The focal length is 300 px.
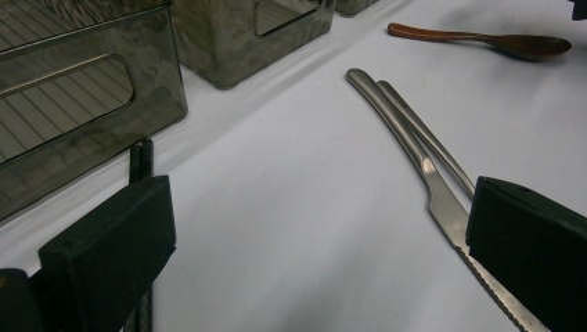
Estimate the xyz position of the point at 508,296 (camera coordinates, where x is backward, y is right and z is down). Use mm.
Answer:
(-152, 110, 67)

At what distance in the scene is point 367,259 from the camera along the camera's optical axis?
0.161m

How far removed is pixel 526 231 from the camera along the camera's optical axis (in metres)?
0.071

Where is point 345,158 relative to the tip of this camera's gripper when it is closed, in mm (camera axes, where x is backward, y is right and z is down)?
(-90, 25, -13)

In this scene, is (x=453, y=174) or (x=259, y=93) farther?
(x=259, y=93)

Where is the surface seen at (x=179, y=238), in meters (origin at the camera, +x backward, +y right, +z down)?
(-0.158, -0.060, 0.038)

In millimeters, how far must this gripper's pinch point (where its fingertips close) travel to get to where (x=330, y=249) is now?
63

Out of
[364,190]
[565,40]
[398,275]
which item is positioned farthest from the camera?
[565,40]

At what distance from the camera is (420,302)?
150 millimetres

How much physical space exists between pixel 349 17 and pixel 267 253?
0.284 metres

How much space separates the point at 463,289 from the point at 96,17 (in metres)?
0.307

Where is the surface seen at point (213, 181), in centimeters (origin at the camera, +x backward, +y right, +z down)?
(-18.3, -4.8, 1.0)

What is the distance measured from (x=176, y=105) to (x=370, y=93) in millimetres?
148

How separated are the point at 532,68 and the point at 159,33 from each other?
342 millimetres

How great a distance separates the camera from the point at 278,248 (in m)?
0.160

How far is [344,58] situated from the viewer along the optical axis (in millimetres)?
279

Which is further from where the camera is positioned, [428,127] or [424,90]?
[424,90]

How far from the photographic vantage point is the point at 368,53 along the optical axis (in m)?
0.289

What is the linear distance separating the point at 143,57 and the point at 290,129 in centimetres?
10.1

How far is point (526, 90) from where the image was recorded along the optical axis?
27.5cm

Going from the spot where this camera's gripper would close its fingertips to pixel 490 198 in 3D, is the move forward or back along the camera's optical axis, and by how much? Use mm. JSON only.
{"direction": "back", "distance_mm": 34}

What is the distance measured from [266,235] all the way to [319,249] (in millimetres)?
29

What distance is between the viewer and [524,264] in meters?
0.072

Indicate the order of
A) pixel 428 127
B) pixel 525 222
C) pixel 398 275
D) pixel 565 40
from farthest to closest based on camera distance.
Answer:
1. pixel 565 40
2. pixel 428 127
3. pixel 398 275
4. pixel 525 222

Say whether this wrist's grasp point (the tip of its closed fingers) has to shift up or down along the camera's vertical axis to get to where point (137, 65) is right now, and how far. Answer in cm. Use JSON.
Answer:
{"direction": "up", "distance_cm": 6.2}

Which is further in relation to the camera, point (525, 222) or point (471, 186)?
point (471, 186)

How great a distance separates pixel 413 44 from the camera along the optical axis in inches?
12.09
